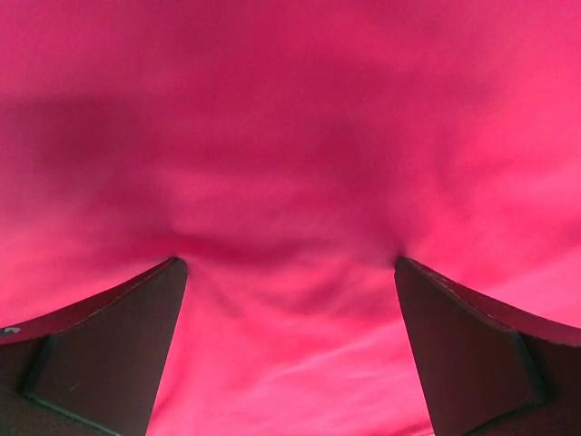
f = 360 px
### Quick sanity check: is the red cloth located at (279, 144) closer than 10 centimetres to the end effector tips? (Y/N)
Y

